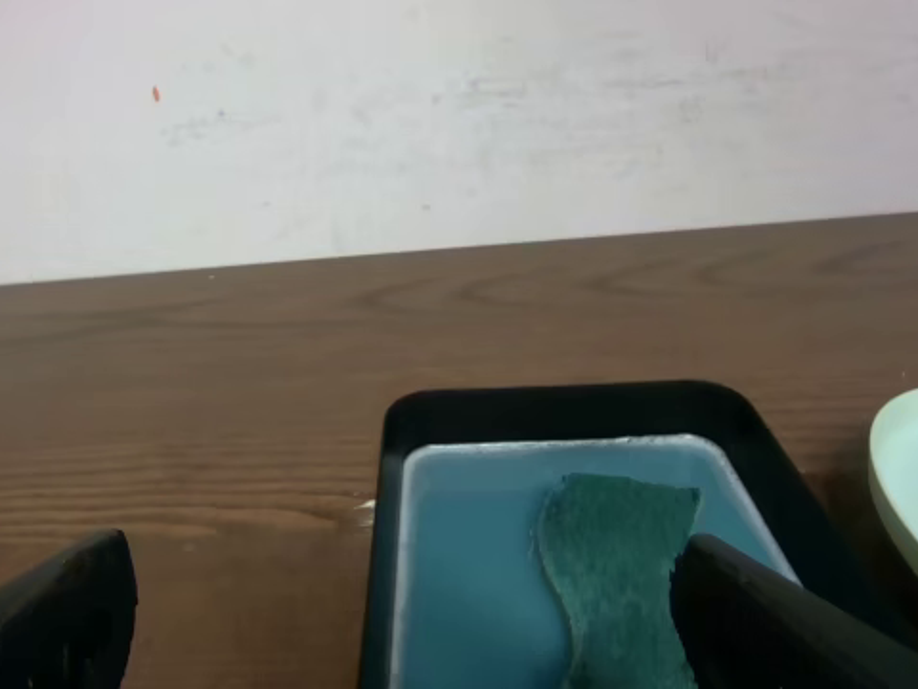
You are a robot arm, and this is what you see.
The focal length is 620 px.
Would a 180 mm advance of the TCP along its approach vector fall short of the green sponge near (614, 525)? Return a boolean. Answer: False
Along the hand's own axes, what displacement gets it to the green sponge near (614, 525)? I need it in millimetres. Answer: Move 94 mm to the right, 120 mm down and 141 mm forward.
